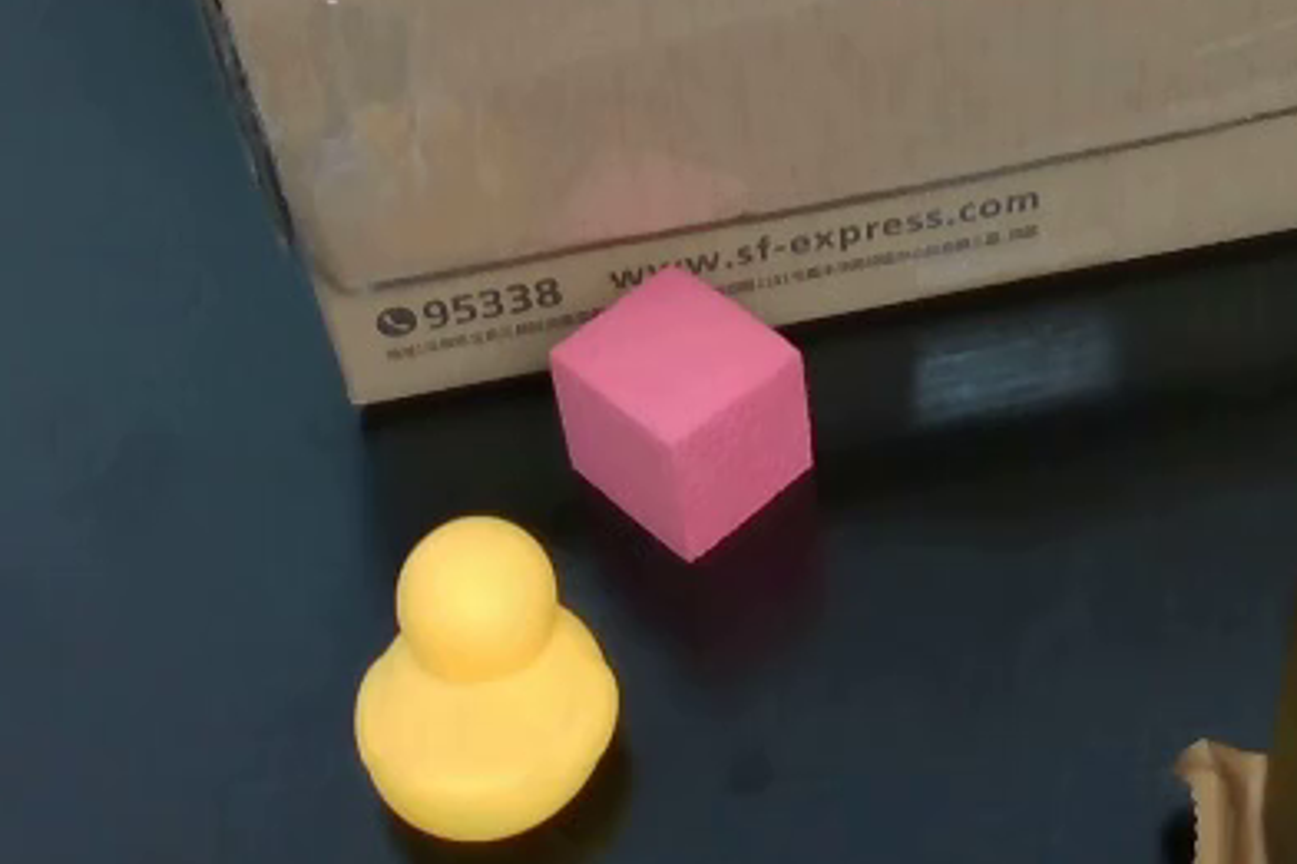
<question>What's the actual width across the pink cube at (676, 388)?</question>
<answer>5.0 centimeters</answer>
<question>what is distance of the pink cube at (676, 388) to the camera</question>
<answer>37.8 centimeters</answer>
